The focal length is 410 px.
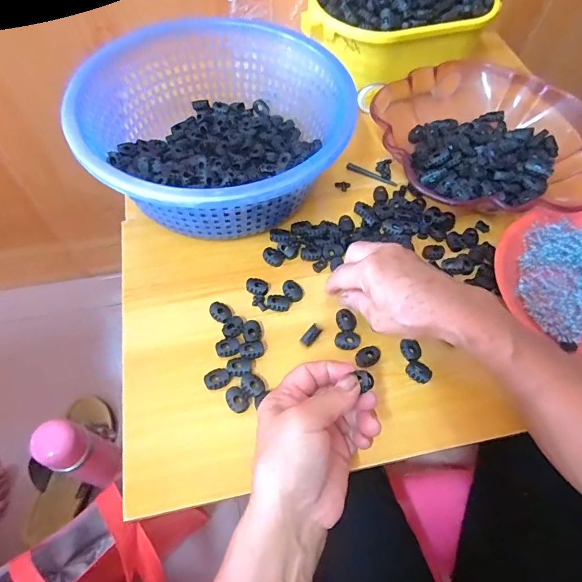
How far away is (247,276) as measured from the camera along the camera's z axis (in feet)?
1.355

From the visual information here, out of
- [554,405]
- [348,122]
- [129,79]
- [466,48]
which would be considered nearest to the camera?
[554,405]

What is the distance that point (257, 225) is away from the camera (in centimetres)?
41.3

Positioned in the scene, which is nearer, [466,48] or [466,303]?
[466,303]

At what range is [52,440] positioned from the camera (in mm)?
541

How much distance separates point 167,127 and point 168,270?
0.211m

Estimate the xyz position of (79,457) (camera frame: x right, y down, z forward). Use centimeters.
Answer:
(-30.0, 23.5, 57.3)

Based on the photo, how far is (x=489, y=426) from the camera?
34.2 cm

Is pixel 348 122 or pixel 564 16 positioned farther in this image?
pixel 564 16

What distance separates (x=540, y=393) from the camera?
286mm

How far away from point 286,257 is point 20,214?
0.654m

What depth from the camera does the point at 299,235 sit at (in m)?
0.437

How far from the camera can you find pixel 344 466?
0.944 ft

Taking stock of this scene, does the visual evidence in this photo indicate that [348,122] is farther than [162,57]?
No

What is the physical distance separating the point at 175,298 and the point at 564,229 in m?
0.406

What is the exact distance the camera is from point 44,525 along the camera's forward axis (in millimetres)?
677

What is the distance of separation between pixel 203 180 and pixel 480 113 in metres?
0.383

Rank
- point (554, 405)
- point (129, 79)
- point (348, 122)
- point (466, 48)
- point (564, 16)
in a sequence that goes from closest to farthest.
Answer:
1. point (554, 405)
2. point (348, 122)
3. point (129, 79)
4. point (466, 48)
5. point (564, 16)

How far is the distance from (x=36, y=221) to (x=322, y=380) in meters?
0.781

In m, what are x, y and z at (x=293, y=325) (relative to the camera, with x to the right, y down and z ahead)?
(0.003, 0.033, 0.394)

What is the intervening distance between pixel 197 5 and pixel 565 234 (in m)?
0.540

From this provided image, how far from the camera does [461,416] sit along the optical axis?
1.162ft

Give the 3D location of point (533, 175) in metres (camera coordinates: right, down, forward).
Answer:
(0.266, -0.127, 0.454)
